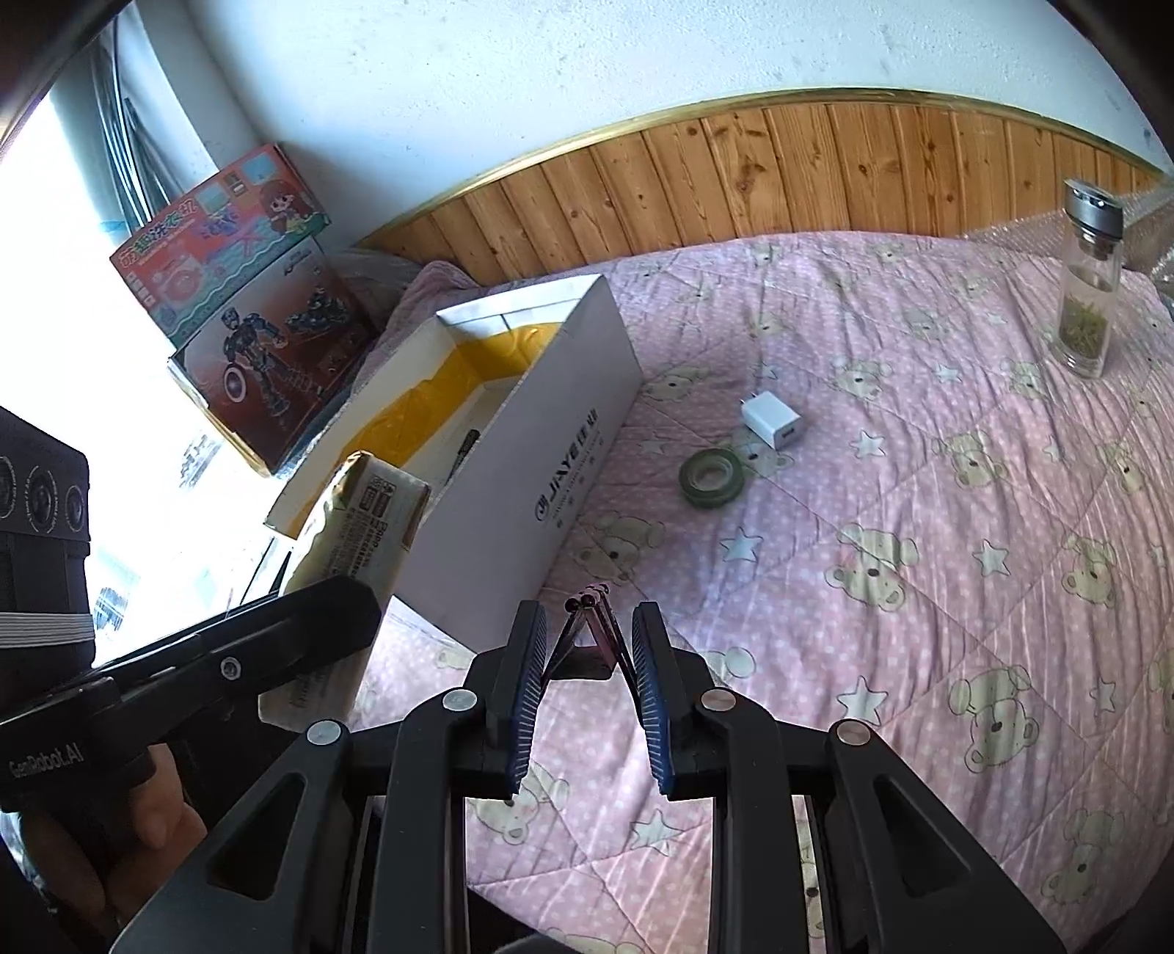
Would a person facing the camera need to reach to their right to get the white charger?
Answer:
No
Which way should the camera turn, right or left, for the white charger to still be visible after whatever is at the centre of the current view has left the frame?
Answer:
Right
